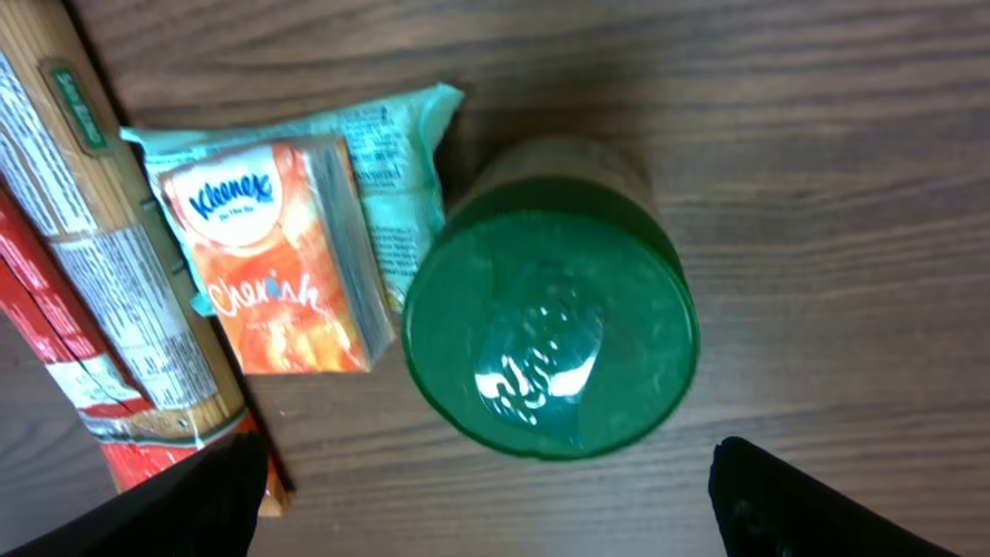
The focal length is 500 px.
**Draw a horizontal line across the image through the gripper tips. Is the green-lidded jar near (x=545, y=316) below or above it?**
above

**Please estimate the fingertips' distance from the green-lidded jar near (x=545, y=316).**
3.1 centimeters

